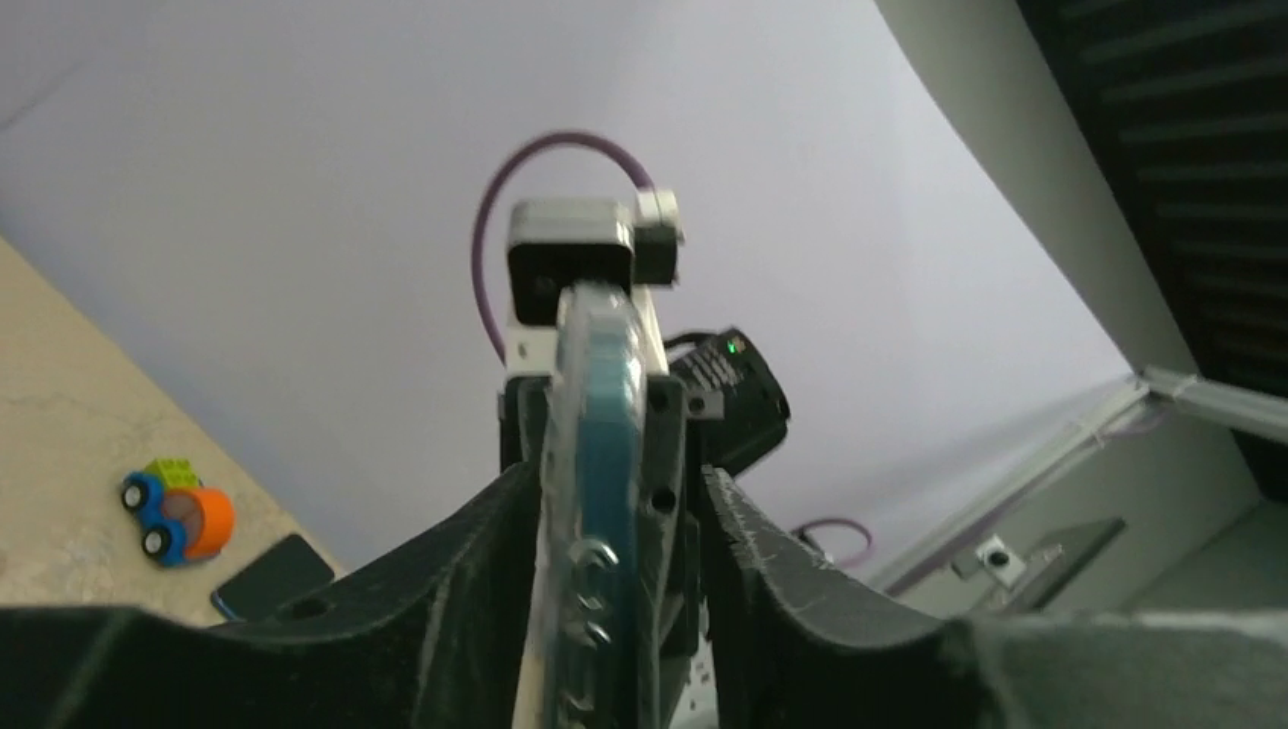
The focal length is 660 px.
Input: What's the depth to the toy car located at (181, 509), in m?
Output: I'd estimate 0.569m.
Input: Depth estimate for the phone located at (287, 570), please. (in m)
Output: 0.676m, roughly.
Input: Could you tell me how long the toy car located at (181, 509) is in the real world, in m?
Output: 0.099m, roughly.
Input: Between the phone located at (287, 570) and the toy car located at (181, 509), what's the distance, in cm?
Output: I get 14.2cm.
